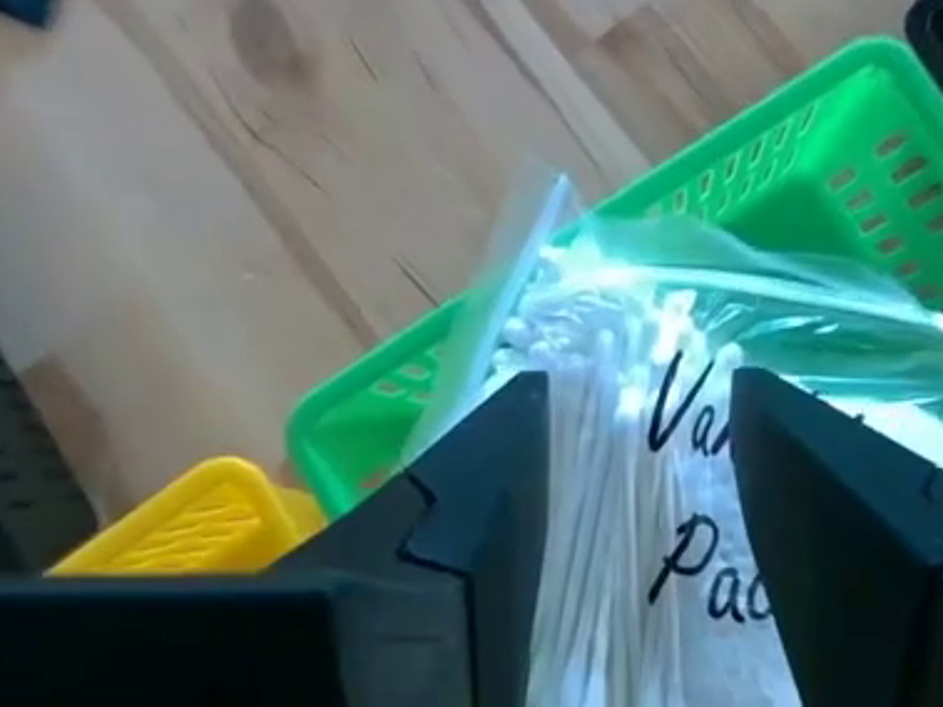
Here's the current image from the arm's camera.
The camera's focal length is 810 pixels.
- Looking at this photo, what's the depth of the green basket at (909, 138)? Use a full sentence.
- The green basket at (909, 138) sits 0.176 meters from the camera.
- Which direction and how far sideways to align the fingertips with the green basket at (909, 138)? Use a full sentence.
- In the left-right direction, the green basket at (909, 138) is displaced from the claw by 0.062 meters right.
